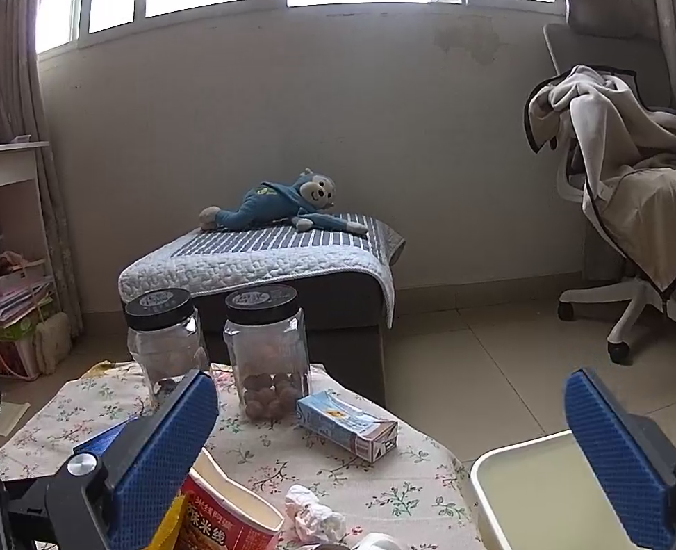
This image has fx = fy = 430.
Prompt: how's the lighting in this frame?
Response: Soft daylight from the windows along the top, with the room itself a bit dim.

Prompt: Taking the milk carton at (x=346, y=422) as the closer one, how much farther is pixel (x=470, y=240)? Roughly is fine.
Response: 0.9 metres

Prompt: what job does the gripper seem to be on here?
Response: It looks like it's clearing rubbish off the table, probably into the tub beside it.

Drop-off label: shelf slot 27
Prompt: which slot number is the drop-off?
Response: Slot 27

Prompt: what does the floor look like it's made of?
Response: Glossy beige tiles

